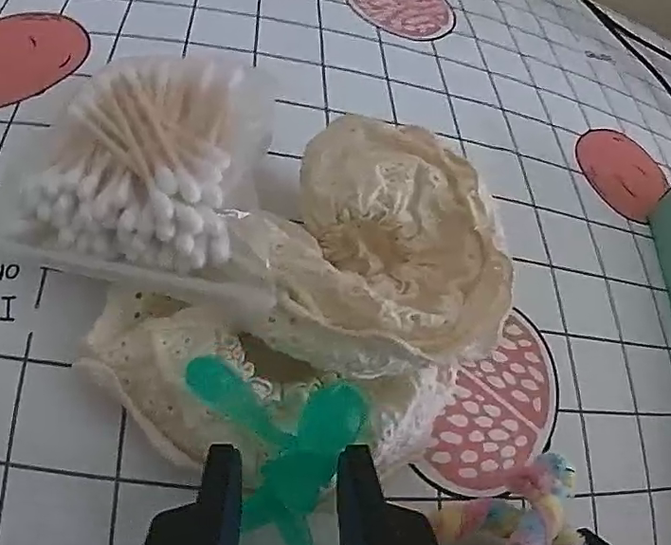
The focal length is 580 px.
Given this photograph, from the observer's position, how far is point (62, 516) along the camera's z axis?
4.77 inches

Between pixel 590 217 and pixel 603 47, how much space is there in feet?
0.603

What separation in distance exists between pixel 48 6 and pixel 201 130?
5.45 inches

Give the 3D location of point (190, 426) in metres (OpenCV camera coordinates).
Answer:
(-0.033, 0.036, 0.128)

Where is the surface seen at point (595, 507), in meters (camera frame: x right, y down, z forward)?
(0.087, 0.075, 0.166)

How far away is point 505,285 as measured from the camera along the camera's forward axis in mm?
145

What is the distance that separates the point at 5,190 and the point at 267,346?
10.2cm

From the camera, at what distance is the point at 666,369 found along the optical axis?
0.209m

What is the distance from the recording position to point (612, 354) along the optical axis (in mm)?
203

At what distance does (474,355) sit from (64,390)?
10.5cm

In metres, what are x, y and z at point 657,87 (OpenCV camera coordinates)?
(0.226, -0.131, 0.349)

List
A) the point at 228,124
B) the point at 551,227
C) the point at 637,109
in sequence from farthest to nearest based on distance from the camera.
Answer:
the point at 637,109
the point at 551,227
the point at 228,124

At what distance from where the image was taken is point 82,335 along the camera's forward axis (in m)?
0.148

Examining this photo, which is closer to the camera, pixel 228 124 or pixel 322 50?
pixel 228 124

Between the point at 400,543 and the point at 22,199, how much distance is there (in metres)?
0.126

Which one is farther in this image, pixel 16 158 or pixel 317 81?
pixel 317 81

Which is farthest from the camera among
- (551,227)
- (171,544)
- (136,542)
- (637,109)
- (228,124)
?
(637,109)

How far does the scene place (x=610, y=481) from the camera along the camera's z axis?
173 millimetres

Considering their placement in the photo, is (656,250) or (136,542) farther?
(656,250)

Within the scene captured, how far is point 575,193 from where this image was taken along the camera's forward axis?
0.246 metres

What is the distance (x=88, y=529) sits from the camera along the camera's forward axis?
0.122 metres

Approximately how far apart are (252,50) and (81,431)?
0.554 feet

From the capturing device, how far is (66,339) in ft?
0.477
